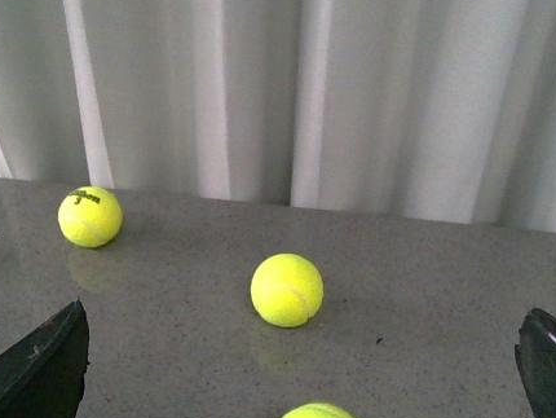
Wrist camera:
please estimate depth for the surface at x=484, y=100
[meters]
Roughly 0.580 meters

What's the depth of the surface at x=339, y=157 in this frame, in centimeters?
Roughly 64.0 centimeters

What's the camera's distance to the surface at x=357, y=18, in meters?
Roughly 0.549 meters

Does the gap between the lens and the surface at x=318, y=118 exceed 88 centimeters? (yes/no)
No

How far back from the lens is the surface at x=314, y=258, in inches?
Roughly 22.9 inches

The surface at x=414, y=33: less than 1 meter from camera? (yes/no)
Yes

